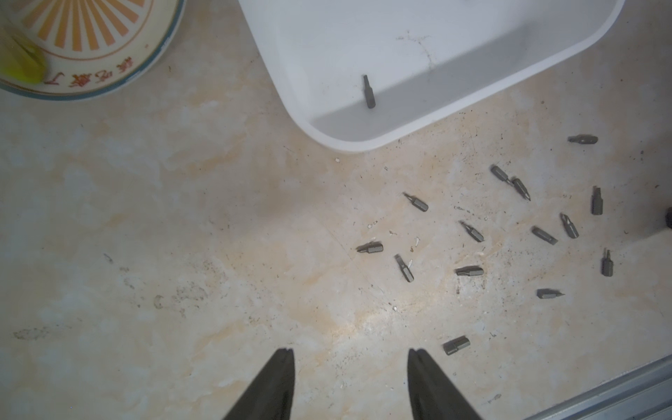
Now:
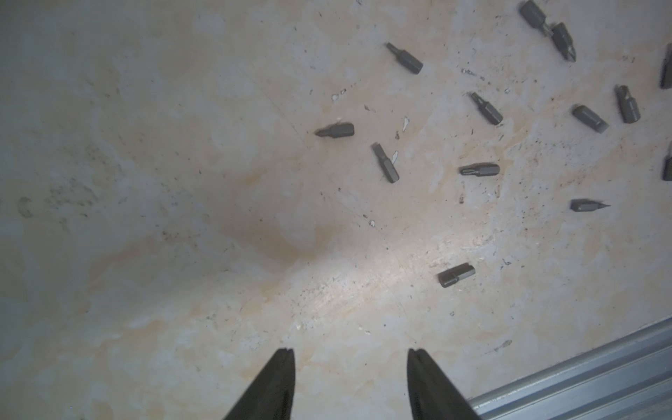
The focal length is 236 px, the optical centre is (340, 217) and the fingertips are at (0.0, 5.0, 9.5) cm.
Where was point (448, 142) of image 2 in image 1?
[447, 253]
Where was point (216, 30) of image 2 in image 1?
[294, 188]
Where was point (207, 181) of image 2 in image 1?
[282, 282]
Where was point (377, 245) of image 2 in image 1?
[398, 323]
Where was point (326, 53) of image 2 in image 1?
[364, 200]
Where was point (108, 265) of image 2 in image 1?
[209, 340]
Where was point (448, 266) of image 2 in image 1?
[450, 338]
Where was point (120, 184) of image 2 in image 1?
[223, 285]
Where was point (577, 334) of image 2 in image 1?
[552, 389]
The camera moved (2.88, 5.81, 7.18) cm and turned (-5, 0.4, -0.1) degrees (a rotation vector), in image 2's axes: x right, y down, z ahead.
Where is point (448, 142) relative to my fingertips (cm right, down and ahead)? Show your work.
Same point in image 1: (447, 253)
Lens distortion: small, but non-square pixels can throw off triangulation
Estimated depth ≈ 15.4 cm
Right of the camera ≈ 7.1 cm
Down from the camera ≈ -4.6 cm
From the fingertips = (right, down, depth) - fingertips = (7.1, -4.6, 15.4) - (0.0, 5.0, 9.5) = (7.1, -9.6, 5.9) cm
Would the fingertips close on that exact spot? no
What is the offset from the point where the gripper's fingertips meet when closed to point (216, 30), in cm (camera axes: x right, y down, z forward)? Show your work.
Same point in image 1: (294, 188)
Lens distortion: small
Without the rotation = (294, 188) rotated by (5, -0.4, 0.1) degrees = (292, 167)
Disparity in y = 167 - 30 = 137 px
Pixels from centre = 167 - 217 = -50 px
Depth = (focal length * move down - pixels from centre * move ahead) / disparity = (236 * 5.81 - (-50) * 7.18) / 137 = (1371.16 - (-359)) / 137 = 1730.16 / 137 = 12.6 cm
Right of the camera ≈ -6.7 cm
Down from the camera ≈ -9.4 cm
From the fingertips = (right, down, depth) - fingertips = (-6.7, -9.4, 12.6) - (0.0, 5.0, 9.5) = (-6.7, -14.4, 3.1) cm
Would the fingertips close on that exact spot? no
